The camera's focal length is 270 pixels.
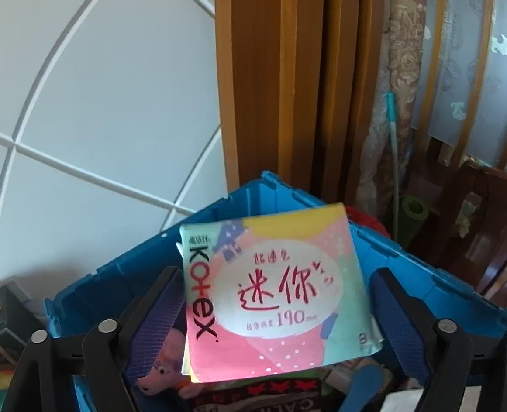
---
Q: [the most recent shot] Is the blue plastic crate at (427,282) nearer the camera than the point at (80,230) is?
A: Yes
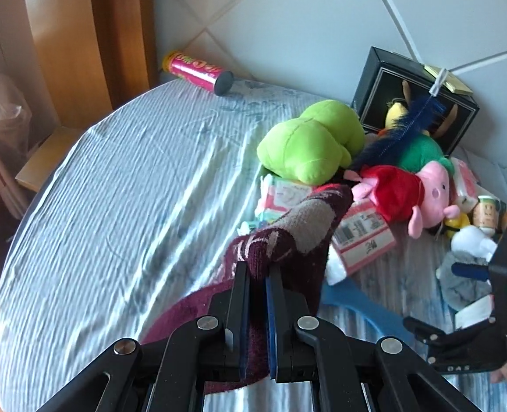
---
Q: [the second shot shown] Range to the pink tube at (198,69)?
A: 0.589 m
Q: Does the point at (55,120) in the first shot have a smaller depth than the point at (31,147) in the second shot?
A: Yes
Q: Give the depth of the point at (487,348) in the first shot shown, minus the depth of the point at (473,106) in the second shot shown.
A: -0.385 m
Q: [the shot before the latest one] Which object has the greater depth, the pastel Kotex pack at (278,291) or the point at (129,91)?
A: The point at (129,91)
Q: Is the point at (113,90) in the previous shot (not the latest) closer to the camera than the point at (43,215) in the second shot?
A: No
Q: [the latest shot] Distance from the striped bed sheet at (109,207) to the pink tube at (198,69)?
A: 0.395 m
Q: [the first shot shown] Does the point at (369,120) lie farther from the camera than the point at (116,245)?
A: Yes
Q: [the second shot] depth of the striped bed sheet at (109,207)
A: 0.407 m
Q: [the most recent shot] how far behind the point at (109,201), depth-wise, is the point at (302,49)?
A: 0.181 m
